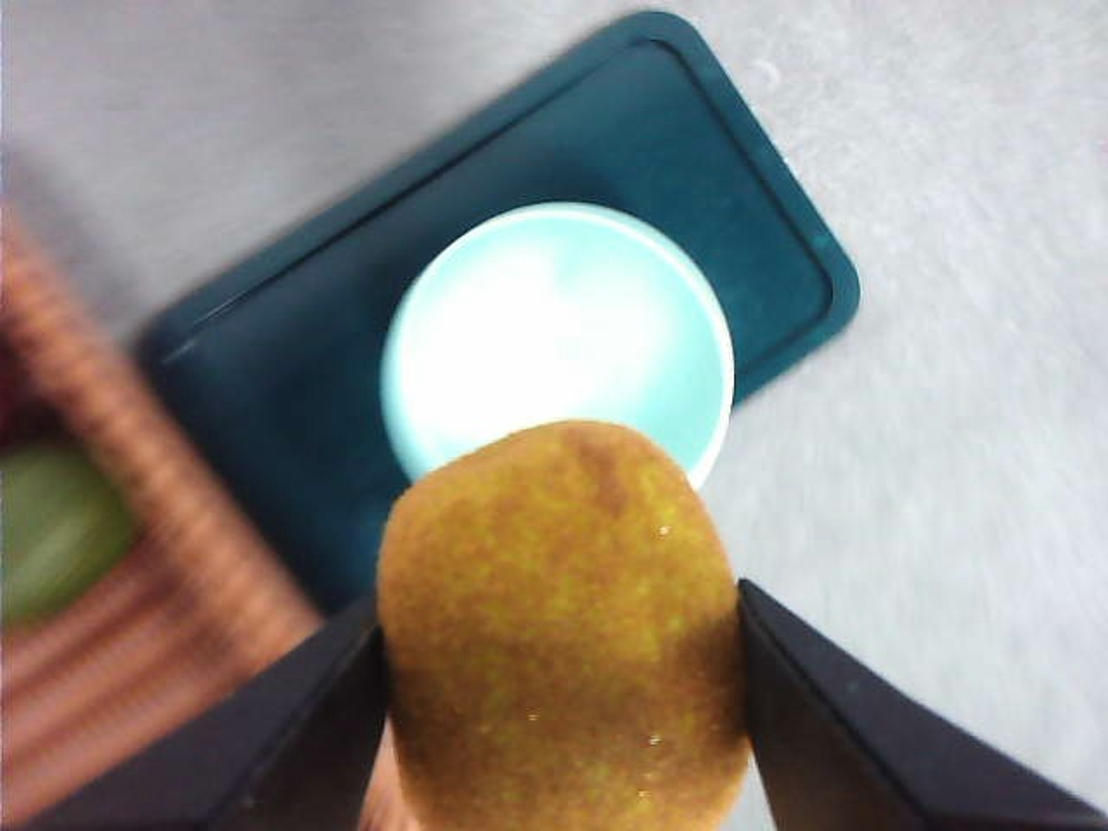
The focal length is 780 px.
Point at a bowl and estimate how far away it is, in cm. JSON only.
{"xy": [556, 341], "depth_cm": 31.7}
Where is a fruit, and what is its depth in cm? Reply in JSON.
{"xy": [563, 634], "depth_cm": 10.1}
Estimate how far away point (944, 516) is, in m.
0.35
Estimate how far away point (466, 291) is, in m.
0.29
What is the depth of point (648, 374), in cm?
30.9
